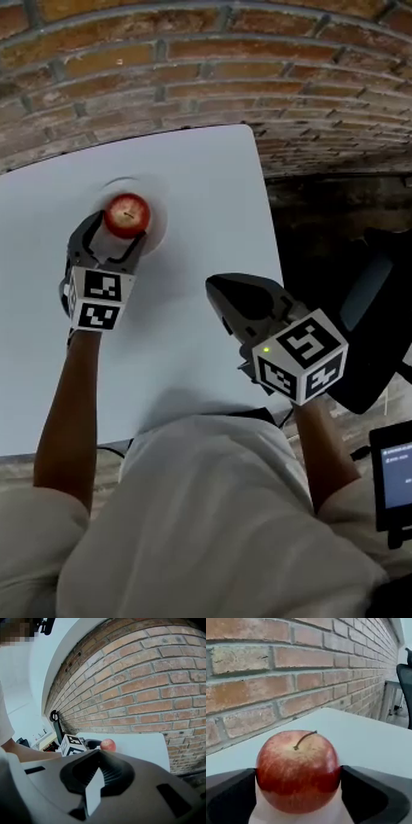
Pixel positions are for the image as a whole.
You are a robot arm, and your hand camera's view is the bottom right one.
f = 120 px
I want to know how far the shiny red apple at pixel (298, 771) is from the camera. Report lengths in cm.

7.8 centimetres

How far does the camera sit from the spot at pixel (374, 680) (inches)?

32.0 inches

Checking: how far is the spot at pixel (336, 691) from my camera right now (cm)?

44.4 centimetres

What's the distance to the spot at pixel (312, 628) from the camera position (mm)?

277 millimetres

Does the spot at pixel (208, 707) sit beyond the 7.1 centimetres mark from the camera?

Yes

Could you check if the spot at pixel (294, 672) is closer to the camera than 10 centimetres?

No

